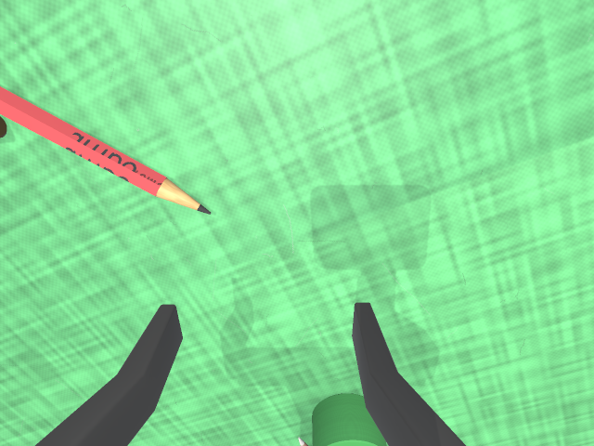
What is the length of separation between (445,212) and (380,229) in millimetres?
28

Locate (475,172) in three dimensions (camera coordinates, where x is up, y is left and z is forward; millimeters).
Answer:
(21, -73, 141)

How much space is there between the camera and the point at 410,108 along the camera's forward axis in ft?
0.430

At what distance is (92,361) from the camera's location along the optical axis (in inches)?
7.57

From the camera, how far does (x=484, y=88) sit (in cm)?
12.8

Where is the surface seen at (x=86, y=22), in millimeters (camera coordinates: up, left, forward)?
(70, 73, 121)

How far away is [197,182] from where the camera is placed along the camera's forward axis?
0.146m

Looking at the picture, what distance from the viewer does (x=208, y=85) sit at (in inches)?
5.07

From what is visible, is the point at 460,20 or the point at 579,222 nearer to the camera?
the point at 460,20

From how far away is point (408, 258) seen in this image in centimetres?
16.0

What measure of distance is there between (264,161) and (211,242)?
4.6 cm

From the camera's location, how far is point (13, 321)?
0.593 feet

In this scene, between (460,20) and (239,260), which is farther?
(239,260)

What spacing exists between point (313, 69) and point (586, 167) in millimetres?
116

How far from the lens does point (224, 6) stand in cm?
11.8

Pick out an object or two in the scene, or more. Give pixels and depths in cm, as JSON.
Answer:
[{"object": "cylinder", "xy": [344, 423], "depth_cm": 18.3}, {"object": "pencil", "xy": [93, 150], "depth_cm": 13.1}]

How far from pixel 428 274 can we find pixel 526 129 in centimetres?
7.2
